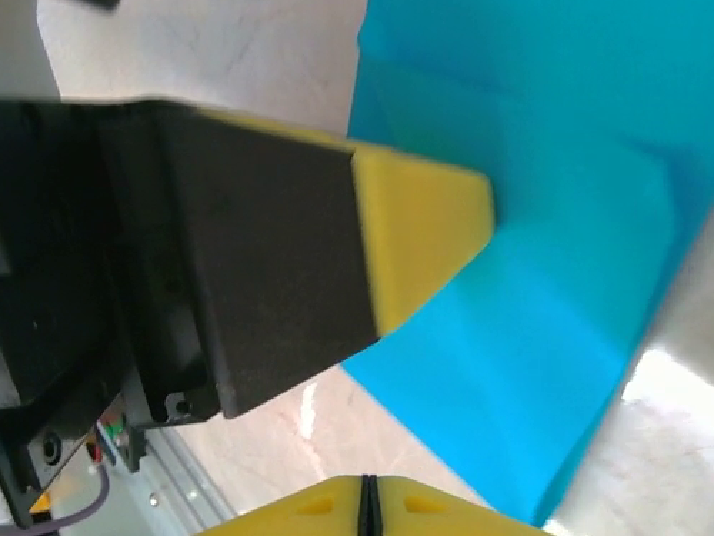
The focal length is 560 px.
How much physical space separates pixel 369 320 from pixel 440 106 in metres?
0.059

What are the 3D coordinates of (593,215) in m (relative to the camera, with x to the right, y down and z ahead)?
(0.047, -0.010, 0.111)

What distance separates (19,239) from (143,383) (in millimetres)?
43

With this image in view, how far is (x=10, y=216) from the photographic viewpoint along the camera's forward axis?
80 millimetres

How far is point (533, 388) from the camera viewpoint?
131 mm

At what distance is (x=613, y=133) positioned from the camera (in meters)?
0.105

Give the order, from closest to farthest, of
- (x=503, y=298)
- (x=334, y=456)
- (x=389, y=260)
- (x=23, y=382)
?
1. (x=23, y=382)
2. (x=389, y=260)
3. (x=503, y=298)
4. (x=334, y=456)

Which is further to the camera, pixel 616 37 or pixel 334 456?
pixel 334 456

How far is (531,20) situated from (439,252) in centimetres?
5.0

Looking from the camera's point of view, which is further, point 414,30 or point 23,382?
point 414,30

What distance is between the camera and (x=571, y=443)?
12.5cm

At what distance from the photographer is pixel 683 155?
97mm

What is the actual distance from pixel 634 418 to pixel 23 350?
113mm

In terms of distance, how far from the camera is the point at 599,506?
12.3cm

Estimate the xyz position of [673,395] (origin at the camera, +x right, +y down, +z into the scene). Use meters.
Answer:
(0.061, 0.025, 0.106)

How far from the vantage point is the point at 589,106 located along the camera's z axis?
0.355 ft

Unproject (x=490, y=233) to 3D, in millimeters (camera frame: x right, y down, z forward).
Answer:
(30, -8, 127)

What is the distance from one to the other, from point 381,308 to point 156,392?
0.169ft

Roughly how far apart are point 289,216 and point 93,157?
4.0cm

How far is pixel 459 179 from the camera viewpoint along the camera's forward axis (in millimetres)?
116

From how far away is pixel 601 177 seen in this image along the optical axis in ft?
0.356

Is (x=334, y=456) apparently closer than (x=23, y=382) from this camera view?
No

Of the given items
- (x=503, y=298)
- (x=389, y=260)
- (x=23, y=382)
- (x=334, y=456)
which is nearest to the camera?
(x=23, y=382)
